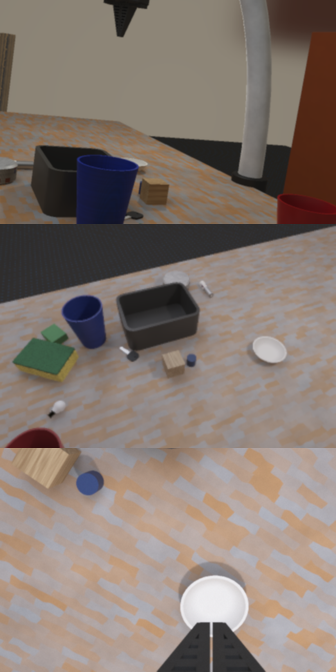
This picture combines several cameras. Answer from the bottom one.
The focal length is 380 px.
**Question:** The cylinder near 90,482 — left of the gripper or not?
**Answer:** Yep

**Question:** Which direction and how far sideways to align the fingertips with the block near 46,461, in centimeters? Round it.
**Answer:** 16 cm left

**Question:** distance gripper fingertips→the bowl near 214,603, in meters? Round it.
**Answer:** 0.33 m

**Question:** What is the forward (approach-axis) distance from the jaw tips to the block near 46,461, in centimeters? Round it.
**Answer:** 26 cm

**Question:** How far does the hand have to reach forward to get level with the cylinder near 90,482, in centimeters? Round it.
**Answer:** 28 cm

